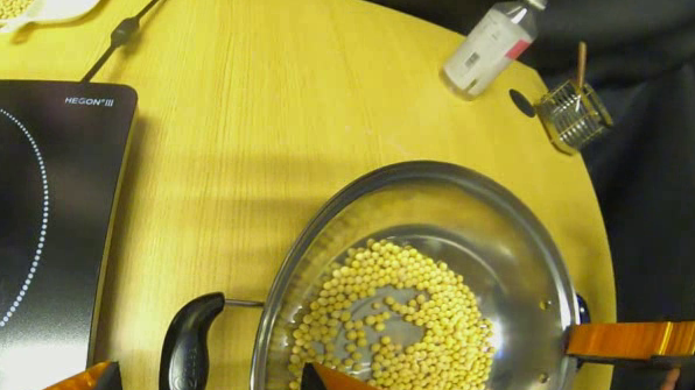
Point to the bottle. x=492, y=44
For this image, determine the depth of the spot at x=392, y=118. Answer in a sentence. From the viewpoint of this photo, the spot at x=392, y=118 is 14.0 in away.
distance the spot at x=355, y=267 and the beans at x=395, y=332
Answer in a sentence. Going straight from the spot at x=355, y=267 to the beans at x=395, y=332 covers 2.4 in.
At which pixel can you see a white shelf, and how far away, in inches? I don't see the white shelf anywhere in the frame.
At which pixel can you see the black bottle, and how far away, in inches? I don't see any black bottle in this image.
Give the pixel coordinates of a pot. x=518, y=256
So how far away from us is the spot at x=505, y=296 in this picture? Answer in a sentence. The photo places the spot at x=505, y=296 at a depth of 11.4 in.
